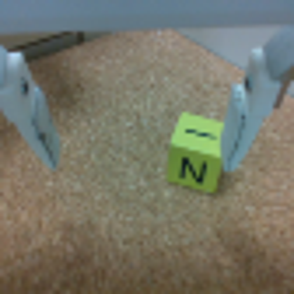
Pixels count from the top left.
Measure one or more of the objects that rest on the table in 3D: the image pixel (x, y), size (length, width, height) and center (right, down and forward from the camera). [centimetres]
green letter cube: [194, 159]; [3.6, 3.5, 3.4]; [3.4, 0.4, 24.8] cm

